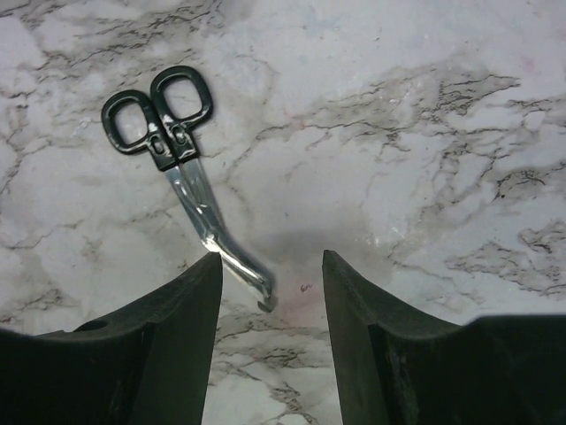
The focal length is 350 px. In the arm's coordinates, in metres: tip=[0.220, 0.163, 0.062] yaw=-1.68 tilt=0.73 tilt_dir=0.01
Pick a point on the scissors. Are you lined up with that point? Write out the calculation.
Scissors: pixel (168, 139)
Where the gripper would land if lowered vertically: (283, 236)
Offset right in the image ≈ -0.061 m
Offset up in the image ≈ 0.055 m
Image right, in the arm's axes = (cos(yaw), sin(yaw)) = (cos(-1.68), sin(-1.68)) = (-0.109, -0.994)
Image up, in the arm's axes = (-sin(yaw), cos(yaw)) = (0.994, -0.109)
Move = offset right × image right + offset up × image up = -0.061 × (-0.109, -0.994) + 0.055 × (0.994, -0.109) = (0.061, 0.055) m
Target = tip + move = (0.220, 0.163) + (0.061, 0.055) = (0.281, 0.218) m
Length of the move = √(0.061² + 0.055²) = 0.082 m
Lined up (within 0.02 m)? 0.082 ≥ 0.02, so no
